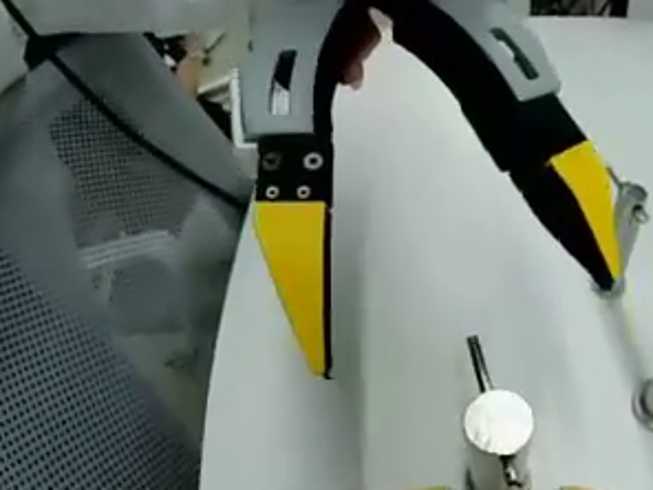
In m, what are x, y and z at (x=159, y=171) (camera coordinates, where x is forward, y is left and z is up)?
(0.290, 0.111, 0.048)

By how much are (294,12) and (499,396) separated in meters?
0.139

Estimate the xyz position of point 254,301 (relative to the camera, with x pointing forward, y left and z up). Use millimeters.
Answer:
(261, 41, -30)

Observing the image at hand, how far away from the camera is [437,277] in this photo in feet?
0.780

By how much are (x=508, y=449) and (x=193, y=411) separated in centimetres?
19.4

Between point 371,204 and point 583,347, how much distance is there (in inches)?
6.14

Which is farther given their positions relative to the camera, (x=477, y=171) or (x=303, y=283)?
(x=477, y=171)

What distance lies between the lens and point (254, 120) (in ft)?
0.452

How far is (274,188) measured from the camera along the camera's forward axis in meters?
0.137

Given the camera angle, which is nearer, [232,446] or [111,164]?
[232,446]

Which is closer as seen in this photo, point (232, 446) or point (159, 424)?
point (232, 446)

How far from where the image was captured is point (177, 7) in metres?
0.213

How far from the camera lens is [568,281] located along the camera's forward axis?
0.695 ft

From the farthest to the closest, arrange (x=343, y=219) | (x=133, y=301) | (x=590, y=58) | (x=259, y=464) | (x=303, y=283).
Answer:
(x=590, y=58), (x=343, y=219), (x=133, y=301), (x=259, y=464), (x=303, y=283)

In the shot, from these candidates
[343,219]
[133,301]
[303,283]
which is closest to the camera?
[303,283]

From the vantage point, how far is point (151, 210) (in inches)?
10.92

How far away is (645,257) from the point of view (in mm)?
208

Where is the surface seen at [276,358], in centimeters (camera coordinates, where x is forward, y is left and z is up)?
(22.9, 2.6, -5.5)

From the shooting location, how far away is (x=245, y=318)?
0.253 m

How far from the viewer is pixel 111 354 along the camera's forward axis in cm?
22.2

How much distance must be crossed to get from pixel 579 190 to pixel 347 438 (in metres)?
0.136

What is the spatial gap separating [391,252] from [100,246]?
166 mm

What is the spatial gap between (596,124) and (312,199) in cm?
27.5
